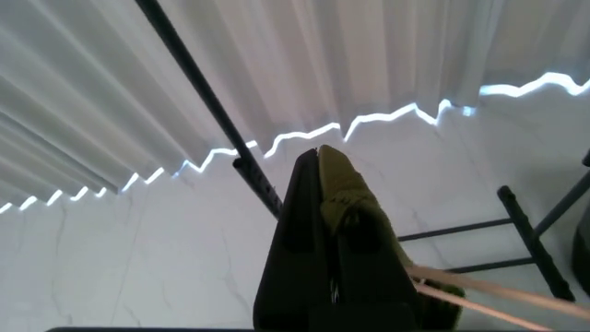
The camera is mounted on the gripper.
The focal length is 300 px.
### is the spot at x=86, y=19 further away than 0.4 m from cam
yes

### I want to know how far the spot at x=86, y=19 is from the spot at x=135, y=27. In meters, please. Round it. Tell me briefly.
Roughly 0.15 m.

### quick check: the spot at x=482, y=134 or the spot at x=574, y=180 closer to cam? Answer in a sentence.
Pretty sure it's the spot at x=574, y=180.

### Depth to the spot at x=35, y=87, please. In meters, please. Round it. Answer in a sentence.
I'd say 1.18 m.

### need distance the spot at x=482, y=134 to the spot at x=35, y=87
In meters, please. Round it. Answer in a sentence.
They're about 1.87 m apart.

